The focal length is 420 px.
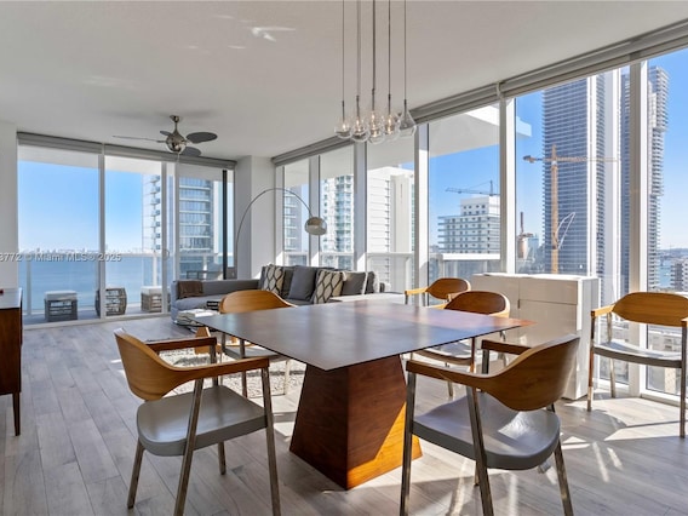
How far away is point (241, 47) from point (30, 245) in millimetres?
4687

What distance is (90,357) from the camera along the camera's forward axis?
13.7 ft

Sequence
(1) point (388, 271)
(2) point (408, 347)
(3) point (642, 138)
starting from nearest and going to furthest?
1. (2) point (408, 347)
2. (3) point (642, 138)
3. (1) point (388, 271)

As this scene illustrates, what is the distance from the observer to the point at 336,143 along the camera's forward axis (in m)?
5.79

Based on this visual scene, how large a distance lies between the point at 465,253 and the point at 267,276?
2.87m

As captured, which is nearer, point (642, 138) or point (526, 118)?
point (642, 138)

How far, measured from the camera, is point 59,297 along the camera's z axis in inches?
236

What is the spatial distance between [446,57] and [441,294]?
189 centimetres

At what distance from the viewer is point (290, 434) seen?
8.06 feet

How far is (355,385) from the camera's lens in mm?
1921

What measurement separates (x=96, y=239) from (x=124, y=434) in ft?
14.8

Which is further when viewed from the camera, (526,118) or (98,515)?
(526,118)

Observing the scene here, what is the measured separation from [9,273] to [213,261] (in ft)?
9.11

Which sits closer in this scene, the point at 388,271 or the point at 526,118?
the point at 526,118

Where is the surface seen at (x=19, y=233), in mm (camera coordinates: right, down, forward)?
(-4326, -333, 5755)

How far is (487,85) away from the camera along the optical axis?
3837mm

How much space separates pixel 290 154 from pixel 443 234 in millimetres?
3229

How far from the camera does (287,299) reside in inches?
214

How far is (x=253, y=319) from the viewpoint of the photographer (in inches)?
84.9

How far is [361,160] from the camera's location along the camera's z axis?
5519 mm

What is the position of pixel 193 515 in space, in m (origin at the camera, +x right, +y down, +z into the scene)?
(-0.61, 1.04, 1.72)

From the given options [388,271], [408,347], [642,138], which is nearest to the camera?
[408,347]

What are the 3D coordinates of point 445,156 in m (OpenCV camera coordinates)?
(1.09, -1.09, 4.55)
